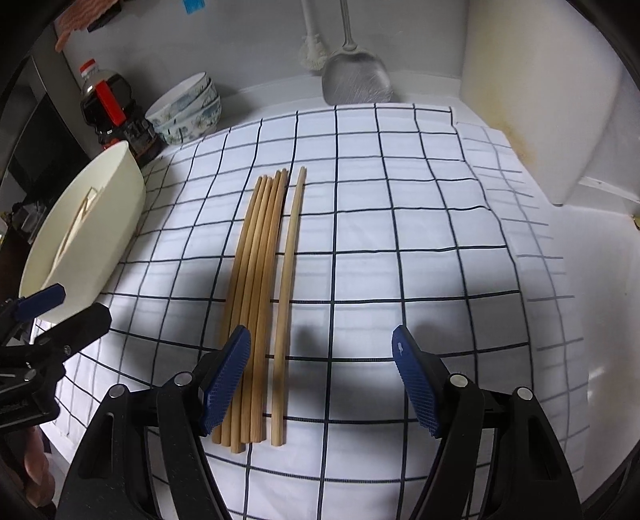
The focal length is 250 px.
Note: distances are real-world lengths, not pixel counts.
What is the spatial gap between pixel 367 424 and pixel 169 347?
15.6cm

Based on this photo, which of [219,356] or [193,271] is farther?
[193,271]

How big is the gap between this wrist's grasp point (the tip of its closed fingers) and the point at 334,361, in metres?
0.026

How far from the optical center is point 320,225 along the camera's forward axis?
0.645 feet

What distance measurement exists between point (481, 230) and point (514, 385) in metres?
0.121

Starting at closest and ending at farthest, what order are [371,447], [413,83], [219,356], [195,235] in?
[219,356], [371,447], [195,235], [413,83]

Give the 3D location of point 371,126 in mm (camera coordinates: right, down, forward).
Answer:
(57, -167, 242)

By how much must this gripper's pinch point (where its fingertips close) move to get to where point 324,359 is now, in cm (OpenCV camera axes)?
(0.1, 1.7, 1.8)

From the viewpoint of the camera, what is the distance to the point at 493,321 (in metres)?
0.136

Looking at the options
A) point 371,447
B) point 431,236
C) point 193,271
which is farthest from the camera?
point 193,271

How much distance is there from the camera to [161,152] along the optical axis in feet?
1.138

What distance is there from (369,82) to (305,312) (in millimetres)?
294

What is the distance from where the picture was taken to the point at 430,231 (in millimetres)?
177

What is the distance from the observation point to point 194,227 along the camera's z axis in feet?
0.728

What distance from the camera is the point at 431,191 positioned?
0.196m

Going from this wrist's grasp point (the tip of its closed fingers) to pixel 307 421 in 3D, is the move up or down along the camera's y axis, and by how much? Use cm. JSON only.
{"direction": "down", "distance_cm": 5.3}

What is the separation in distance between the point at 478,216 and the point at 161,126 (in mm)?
410

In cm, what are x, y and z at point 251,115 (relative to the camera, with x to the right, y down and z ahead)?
(-11.7, -26.4, 34.0)

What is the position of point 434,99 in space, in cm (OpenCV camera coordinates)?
(18.9, -29.1, 30.5)

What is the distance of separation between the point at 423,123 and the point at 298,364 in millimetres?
281

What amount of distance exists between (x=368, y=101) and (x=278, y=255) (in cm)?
24.3

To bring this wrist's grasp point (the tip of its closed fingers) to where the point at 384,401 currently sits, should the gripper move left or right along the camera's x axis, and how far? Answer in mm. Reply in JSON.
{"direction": "right", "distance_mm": 36}

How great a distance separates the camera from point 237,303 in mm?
169

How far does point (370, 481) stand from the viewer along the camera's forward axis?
4.04 inches

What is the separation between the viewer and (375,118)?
24.2 cm

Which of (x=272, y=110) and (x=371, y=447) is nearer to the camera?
(x=371, y=447)

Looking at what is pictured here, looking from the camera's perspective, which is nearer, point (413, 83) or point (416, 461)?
point (416, 461)
